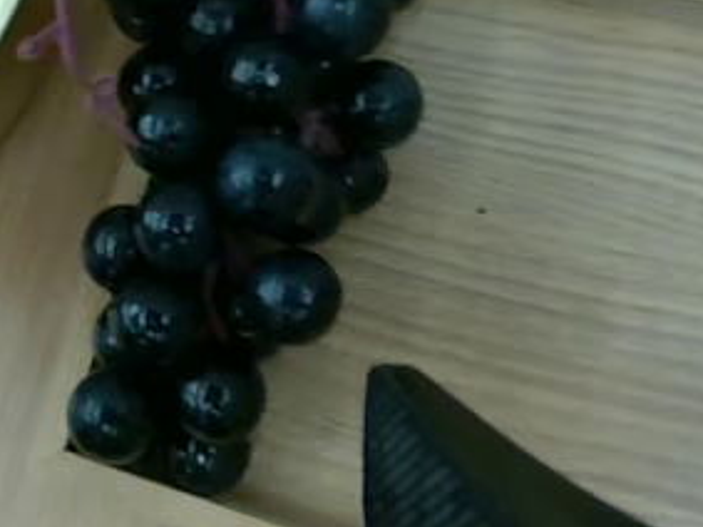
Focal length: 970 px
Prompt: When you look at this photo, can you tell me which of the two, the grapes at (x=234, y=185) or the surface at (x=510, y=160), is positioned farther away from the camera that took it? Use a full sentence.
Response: As for the grapes at (x=234, y=185) and the surface at (x=510, y=160), the farther away is the surface at (x=510, y=160).

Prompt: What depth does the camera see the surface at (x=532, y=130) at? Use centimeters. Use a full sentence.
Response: The camera sees the surface at (x=532, y=130) at a depth of 25.2 cm.

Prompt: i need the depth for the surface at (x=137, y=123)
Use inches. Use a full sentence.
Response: In camera coordinates, the surface at (x=137, y=123) has a depth of 8.2 in.

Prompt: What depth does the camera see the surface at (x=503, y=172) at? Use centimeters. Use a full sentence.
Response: The z-distance from the camera to the surface at (x=503, y=172) is 25.0 cm.

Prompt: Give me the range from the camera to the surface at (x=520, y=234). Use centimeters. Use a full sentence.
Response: The surface at (x=520, y=234) is at a depth of 24.8 cm.

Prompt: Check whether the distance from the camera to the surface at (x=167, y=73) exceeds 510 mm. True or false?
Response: False

